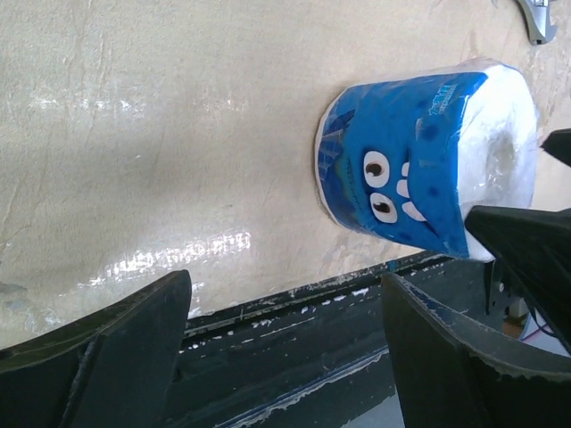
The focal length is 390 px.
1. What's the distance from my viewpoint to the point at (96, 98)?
0.183 meters.
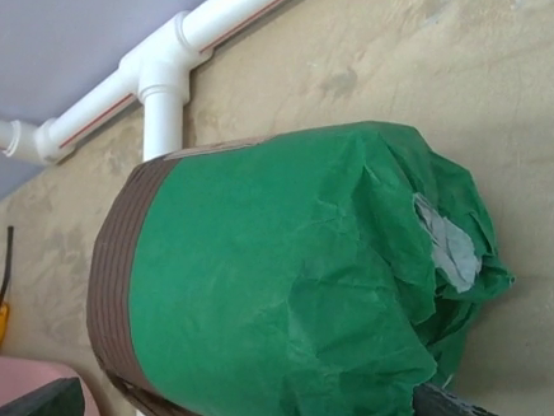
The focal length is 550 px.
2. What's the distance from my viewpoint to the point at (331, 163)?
0.149 meters.
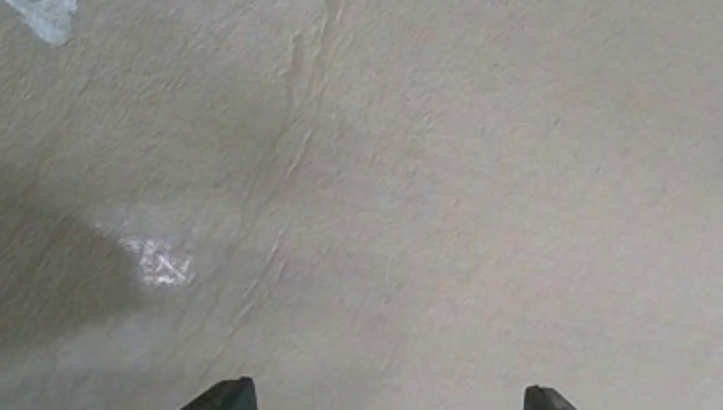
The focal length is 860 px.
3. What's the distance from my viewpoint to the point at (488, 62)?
0.192 meters.
